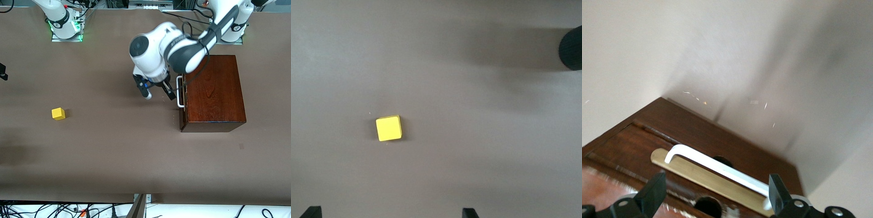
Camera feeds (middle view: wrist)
Q: The block seen at (388, 128) is the target. How far do I shift sideways and vertically to align, in cm?
A: Left 3.3 centimetres; up 1.5 centimetres.
Q: What is the projected distance from the fingertips to the block seen at (388, 128) along the approach direction, in cm?
A: Approx. 36.4 centimetres.
